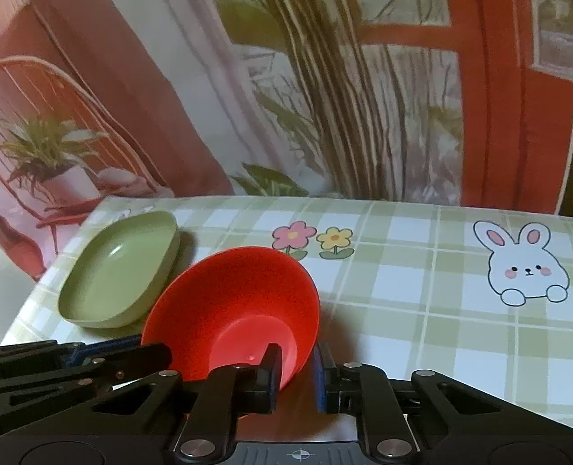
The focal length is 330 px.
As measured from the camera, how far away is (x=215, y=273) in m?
0.204

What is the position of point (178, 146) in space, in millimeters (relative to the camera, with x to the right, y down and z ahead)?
(-140, -115, 413)

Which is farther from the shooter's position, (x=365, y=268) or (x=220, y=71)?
(x=220, y=71)

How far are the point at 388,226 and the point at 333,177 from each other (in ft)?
0.358

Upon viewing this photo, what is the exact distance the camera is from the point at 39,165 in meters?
0.493

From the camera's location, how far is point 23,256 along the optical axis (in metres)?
0.768

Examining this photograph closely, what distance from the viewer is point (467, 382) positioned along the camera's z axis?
169mm

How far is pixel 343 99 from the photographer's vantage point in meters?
0.296

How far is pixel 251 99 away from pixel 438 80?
0.182 m

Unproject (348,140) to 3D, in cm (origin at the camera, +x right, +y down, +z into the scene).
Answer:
(6.2, -9.5, 33.0)

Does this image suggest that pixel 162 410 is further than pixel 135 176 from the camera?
No

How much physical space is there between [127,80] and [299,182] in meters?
0.246

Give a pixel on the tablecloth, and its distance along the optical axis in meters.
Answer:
(447, 299), 0.217 meters

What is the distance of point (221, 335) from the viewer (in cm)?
20.6

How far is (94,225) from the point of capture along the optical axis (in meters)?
0.474

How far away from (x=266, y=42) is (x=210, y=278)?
0.697ft

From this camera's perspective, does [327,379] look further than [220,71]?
No

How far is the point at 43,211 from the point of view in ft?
2.023
